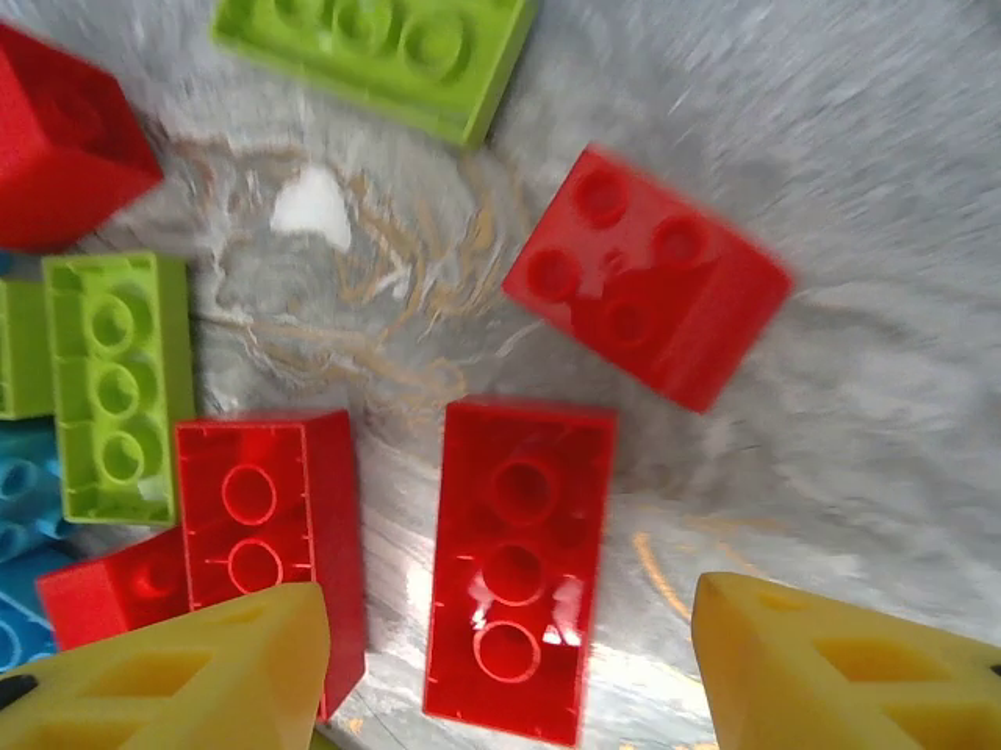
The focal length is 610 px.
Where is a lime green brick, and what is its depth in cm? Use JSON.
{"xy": [25, 367], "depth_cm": 14.0}
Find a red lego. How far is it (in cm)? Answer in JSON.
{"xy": [627, 266], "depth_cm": 11.1}
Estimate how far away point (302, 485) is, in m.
0.127
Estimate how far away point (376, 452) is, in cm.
14.4
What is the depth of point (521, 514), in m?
0.119
